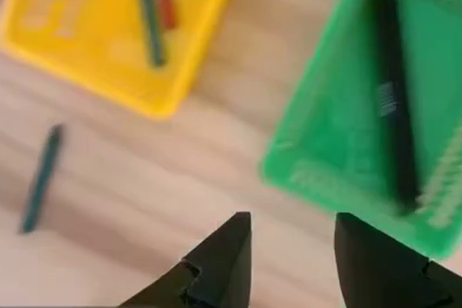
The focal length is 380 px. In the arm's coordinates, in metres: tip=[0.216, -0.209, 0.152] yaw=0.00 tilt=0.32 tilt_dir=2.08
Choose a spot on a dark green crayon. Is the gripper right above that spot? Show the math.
Dark green crayon: pixel (41, 177)
Going straight down, the gripper lands at: (310, 178)
Offset right in the picture ≈ -0.201 m
Offset up in the picture ≈ -0.009 m
Picture right, in the arm's axes = (cos(yaw), sin(yaw)) = (cos(0.00), sin(0.00)) = (1.000, 0.000)
Picture up, in the arm's axes = (-sin(yaw), cos(yaw)) = (0.000, 1.000)
Move = offset right · picture right + offset up · picture up = -0.201 · (1.000, 0.000) + (-0.009) · (0.000, 1.000) = (-0.201, -0.009) m
Target = tip + move = (0.216, -0.209) + (-0.201, -0.009) = (0.015, -0.218) m
Distance to move = √((-0.201)² + (-0.009)²) = 0.201 m
Lined up (within 0.02 m)? 0.201 ≥ 0.02, so no
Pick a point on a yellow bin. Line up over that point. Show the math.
Yellow bin: pixel (64, 53)
Going straight down, the gripper lands at: (310, 178)
Offset right in the picture ≈ -0.161 m
Offset up in the picture ≈ 0.077 m
Picture right, in the arm's axes = (cos(yaw), sin(yaw)) = (cos(0.00), sin(0.00)) = (1.000, 0.000)
Picture up, in the arm's axes = (-sin(yaw), cos(yaw)) = (0.000, 1.000)
Move = offset right · picture right + offset up · picture up = -0.161 · (1.000, 0.000) + 0.077 · (0.000, 1.000) = (-0.161, 0.077) m
Target = tip + move = (0.216, -0.209) + (-0.161, 0.077) = (0.055, -0.132) m
Distance to move = √((-0.161)² + 0.077²) = 0.178 m
Already lined up (within 0.02 m)? 0.178 ≥ 0.02, so no
